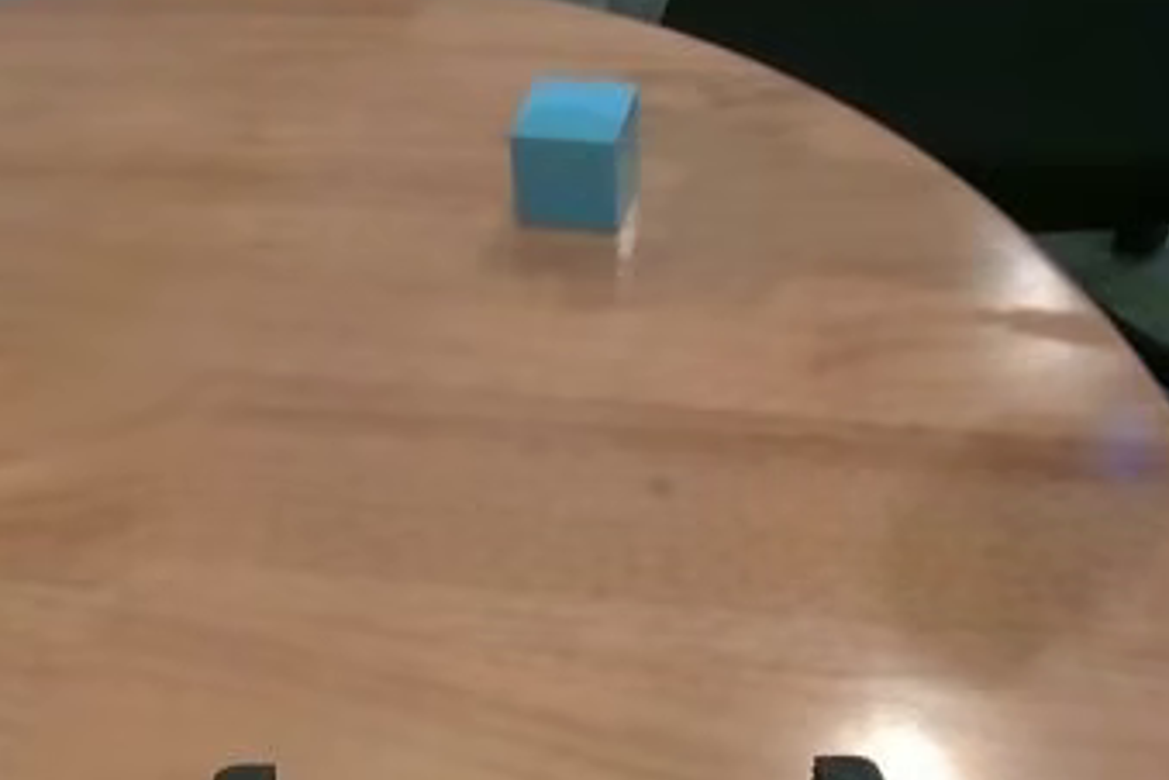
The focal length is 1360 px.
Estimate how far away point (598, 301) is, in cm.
36.0
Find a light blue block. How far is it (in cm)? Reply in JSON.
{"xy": [581, 122], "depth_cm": 36.9}
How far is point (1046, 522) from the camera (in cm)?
28.9
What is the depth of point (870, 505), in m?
0.30
